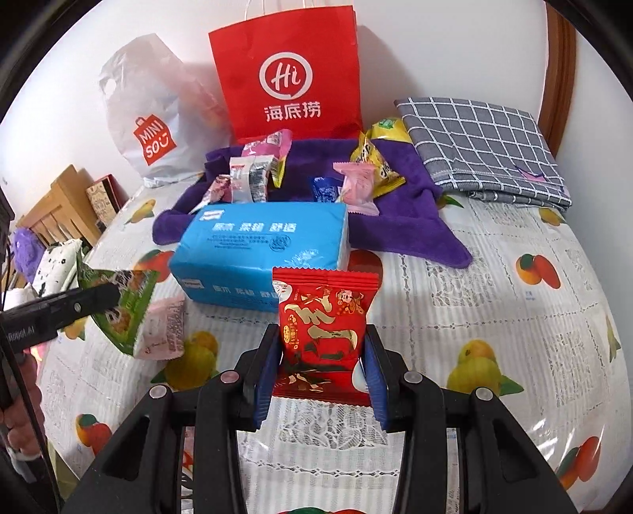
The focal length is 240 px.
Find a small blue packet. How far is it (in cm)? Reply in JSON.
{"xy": [326, 188], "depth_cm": 28.5}
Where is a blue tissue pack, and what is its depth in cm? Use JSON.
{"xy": [227, 254], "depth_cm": 18.4}
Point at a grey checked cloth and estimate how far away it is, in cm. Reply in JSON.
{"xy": [491, 152], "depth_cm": 31.2}
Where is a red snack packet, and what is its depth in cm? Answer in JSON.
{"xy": [324, 306], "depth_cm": 11.2}
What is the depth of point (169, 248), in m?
0.285
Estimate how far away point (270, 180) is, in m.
0.288
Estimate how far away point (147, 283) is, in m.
0.153
